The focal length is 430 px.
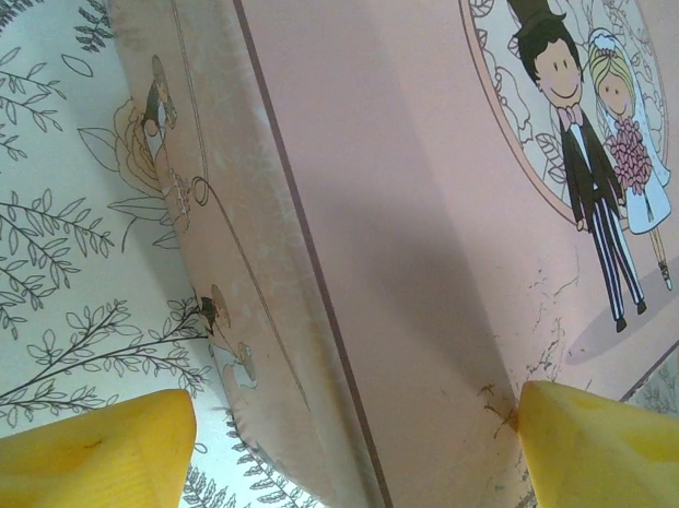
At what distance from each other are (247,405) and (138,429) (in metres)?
0.056

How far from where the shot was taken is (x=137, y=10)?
0.115 metres

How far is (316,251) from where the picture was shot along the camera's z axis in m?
0.077

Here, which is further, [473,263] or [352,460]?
[473,263]

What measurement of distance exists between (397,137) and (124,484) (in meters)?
0.082

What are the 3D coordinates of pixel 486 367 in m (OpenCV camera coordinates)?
(0.033, 0.026, 0.095)

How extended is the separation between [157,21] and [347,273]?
0.081 m

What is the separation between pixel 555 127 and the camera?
125 mm

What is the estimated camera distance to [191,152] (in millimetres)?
110

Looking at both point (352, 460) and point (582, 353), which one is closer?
point (352, 460)

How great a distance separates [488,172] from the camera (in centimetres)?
10.5

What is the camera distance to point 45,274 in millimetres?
122

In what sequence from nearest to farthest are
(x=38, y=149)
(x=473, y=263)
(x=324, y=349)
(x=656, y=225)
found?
1. (x=324, y=349)
2. (x=473, y=263)
3. (x=38, y=149)
4. (x=656, y=225)

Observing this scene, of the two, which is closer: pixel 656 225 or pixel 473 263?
pixel 473 263

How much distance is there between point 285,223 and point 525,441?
0.068m

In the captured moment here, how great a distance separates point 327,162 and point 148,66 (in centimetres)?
7.4

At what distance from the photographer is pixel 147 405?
0.273 ft

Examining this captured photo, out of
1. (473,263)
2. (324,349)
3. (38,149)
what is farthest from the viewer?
(38,149)

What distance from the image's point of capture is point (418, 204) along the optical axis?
0.092 metres

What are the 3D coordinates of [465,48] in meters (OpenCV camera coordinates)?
(0.032, -0.053, 0.108)

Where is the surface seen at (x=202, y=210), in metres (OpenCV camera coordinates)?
(-0.037, -0.012, 0.114)

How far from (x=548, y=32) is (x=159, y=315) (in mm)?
151

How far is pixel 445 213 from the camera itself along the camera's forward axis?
9.6 centimetres
